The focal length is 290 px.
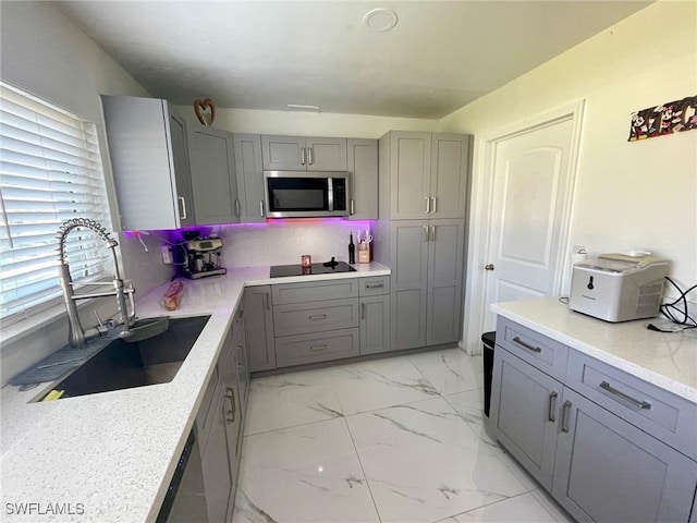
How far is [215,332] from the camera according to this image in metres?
1.35

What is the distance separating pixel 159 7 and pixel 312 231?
1952mm

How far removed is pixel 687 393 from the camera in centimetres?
88

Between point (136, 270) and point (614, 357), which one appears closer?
point (614, 357)

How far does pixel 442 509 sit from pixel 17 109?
8.36 ft

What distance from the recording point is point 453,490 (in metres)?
1.52

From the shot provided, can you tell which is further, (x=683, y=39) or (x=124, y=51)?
(x=124, y=51)

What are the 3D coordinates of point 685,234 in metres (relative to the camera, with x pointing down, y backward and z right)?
(-0.12, -1.30, 1.52)

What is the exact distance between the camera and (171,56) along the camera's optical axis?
5.66 ft

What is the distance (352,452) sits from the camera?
1.76 metres

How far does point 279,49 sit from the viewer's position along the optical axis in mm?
1670

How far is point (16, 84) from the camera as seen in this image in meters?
1.08

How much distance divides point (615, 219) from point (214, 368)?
84.0 inches

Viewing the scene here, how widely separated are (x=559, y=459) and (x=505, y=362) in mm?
463

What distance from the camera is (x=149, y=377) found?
4.65 ft

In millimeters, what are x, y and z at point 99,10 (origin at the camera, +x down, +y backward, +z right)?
(-1152, -1318, -1142)

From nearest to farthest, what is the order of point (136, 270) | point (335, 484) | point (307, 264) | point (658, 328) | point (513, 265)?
point (658, 328) < point (335, 484) < point (136, 270) < point (513, 265) < point (307, 264)

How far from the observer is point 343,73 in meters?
1.97

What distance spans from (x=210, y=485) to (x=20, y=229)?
48.1 inches

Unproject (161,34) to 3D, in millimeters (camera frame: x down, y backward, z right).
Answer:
(-1184, -1498, -974)

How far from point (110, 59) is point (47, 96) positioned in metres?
0.72

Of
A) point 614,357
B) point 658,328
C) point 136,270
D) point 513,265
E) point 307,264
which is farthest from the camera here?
point 307,264

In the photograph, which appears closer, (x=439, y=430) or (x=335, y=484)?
(x=335, y=484)
